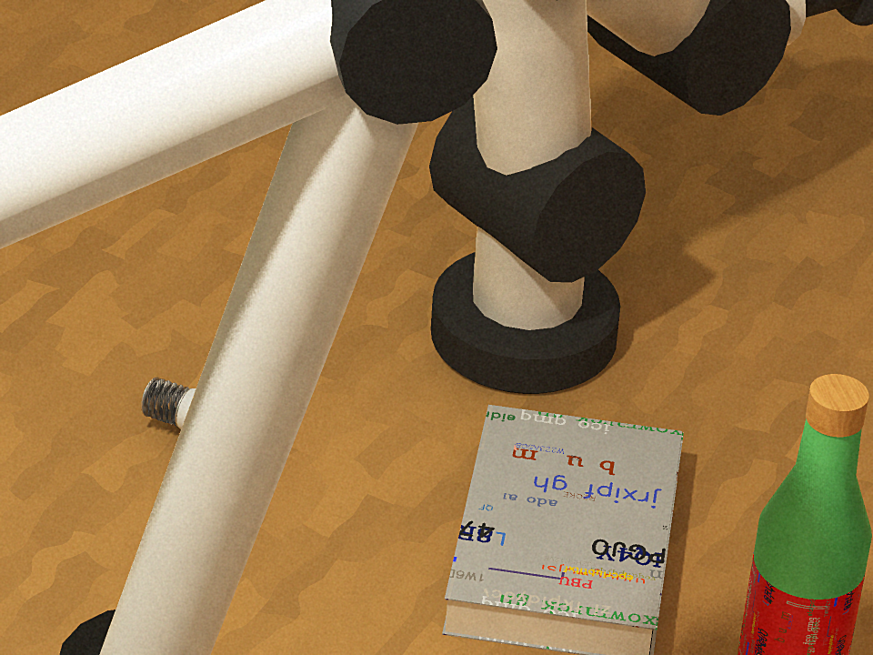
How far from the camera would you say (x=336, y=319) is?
1.205 metres

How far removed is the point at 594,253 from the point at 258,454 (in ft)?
1.753

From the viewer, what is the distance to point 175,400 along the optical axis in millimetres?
1694

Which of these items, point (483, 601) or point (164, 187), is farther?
point (164, 187)

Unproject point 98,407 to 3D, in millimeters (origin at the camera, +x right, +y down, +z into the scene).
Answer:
(-211, 50, 1736)

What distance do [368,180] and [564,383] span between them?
0.624m

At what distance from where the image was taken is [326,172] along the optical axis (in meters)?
1.153

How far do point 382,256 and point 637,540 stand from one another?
0.346m

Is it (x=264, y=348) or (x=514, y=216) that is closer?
(x=264, y=348)

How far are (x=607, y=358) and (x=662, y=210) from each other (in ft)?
0.618

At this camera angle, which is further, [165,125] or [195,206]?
[195,206]

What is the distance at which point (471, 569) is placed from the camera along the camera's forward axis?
159.2 centimetres

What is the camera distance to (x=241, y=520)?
125.6 centimetres

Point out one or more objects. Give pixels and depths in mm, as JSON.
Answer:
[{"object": "book", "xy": [565, 534], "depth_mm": 1620}]

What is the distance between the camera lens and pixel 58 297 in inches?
71.76

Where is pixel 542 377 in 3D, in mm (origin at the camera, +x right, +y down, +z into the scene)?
(67, 32, 1755)

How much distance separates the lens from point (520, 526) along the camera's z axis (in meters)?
1.624

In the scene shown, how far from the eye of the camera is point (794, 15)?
1.818 meters
